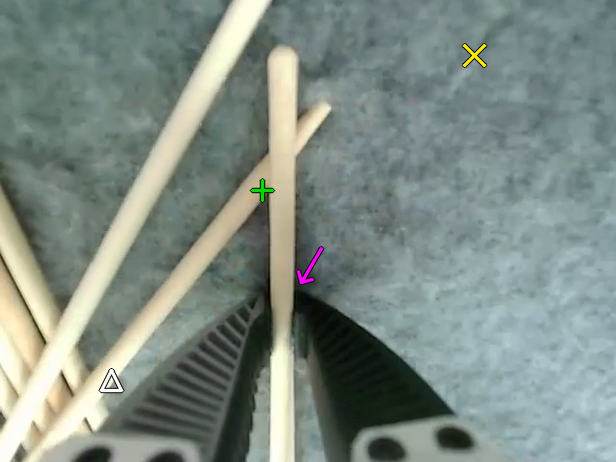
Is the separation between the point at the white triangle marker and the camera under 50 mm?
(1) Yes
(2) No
2
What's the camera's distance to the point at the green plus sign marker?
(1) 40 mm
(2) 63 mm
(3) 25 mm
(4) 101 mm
4
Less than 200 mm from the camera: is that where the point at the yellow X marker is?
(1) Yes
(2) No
1
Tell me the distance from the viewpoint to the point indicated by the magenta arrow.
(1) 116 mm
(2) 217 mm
1
